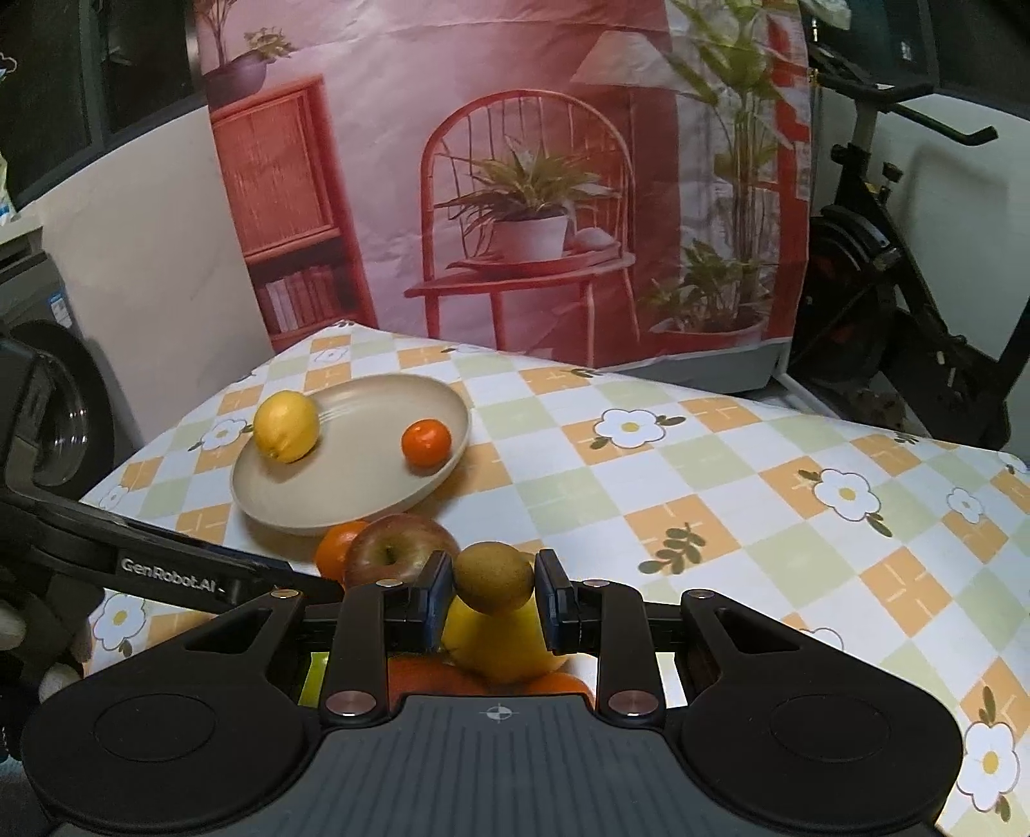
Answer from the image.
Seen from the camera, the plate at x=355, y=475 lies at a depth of 0.359 m.
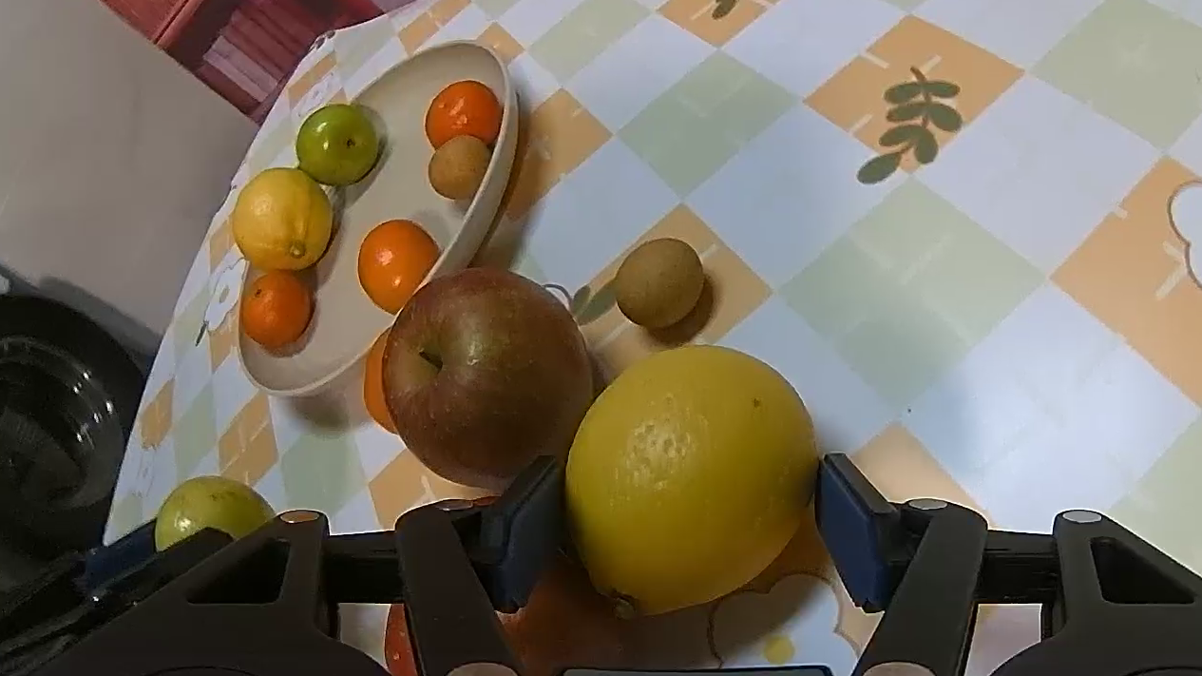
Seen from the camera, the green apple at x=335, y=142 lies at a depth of 0.337 m.
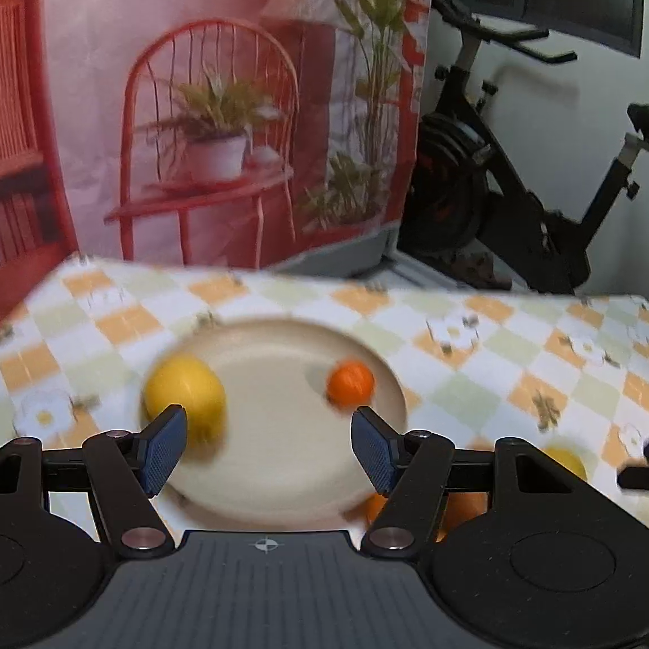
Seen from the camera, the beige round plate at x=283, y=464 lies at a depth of 0.281 m.
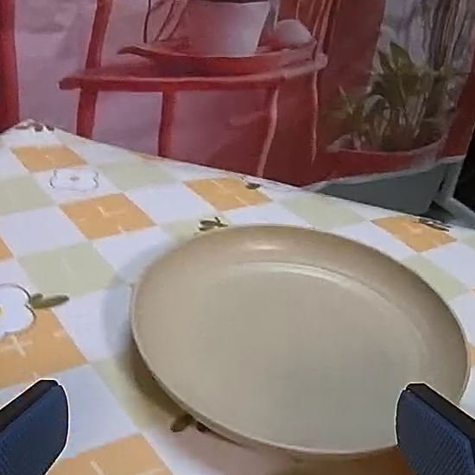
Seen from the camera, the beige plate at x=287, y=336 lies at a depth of 0.385 m.
